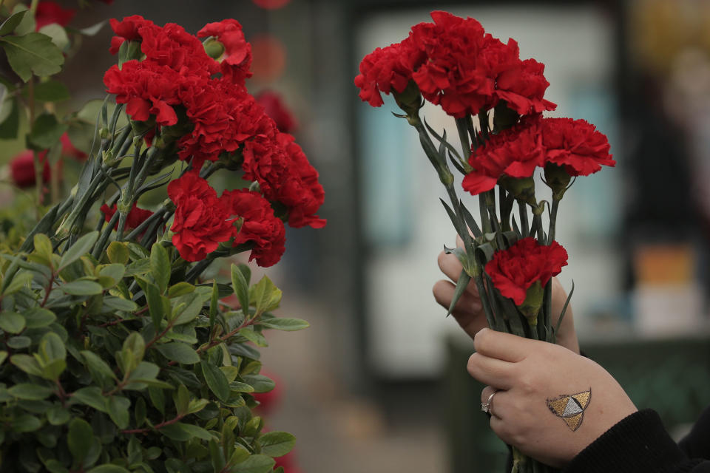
Query: Give your best guess for how wide the gold and silver tattoo is. Answer in centimetres. Tell me briefly.
Result: Close to 3cm.
